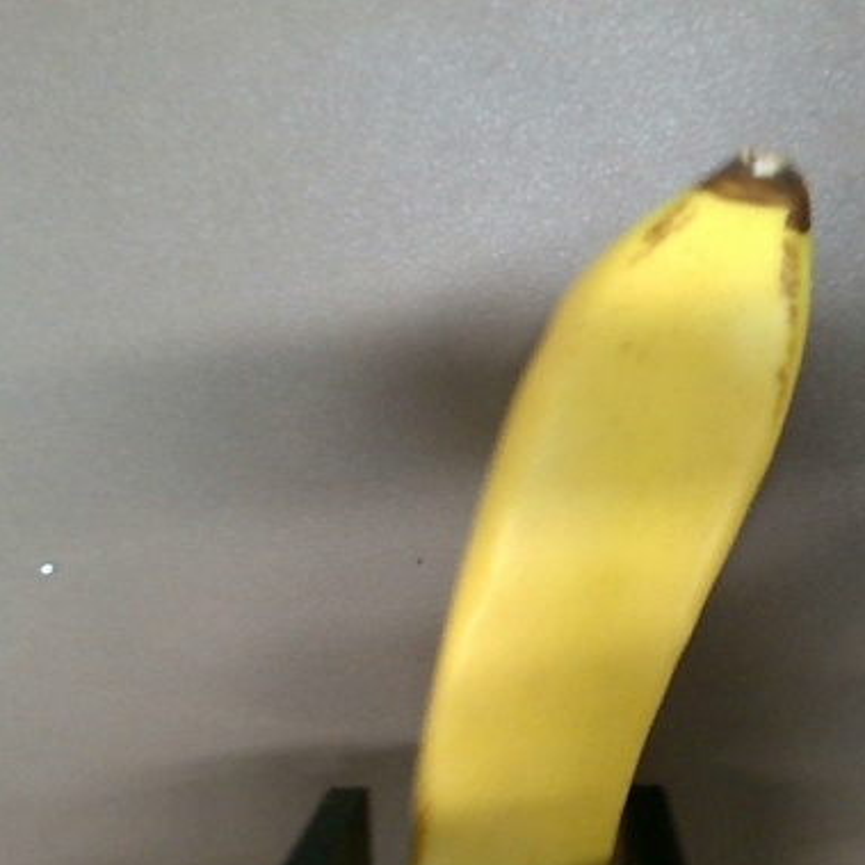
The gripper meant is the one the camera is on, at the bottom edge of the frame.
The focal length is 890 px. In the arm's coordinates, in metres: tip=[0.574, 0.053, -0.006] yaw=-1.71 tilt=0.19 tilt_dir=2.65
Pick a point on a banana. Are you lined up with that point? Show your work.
Banana: at (603, 605)
Where the gripper would land: (497, 834)
Gap right in the picture ≈ 0.019 m
Gap up in the picture ≈ 0.056 m
Picture right, in the arm's axes = (cos(yaw), sin(yaw)) = (cos(-1.71), sin(-1.71)) = (-0.139, -0.990)
Picture up, in the arm's axes = (-sin(yaw), cos(yaw)) = (0.990, -0.139)
Move = gap right × picture right + gap up × picture up = 0.019 × (-0.139, -0.990) + 0.056 × (0.990, -0.139) = (0.053, -0.027) m
New position = tip + move = (0.574, 0.053) + (0.053, -0.027) = (0.627, 0.026) m
Distance to move = √(0.053² + (-0.027)²) = 0.059 m
Lined up (within 0.02 m)? 0.059 ≥ 0.02, so no
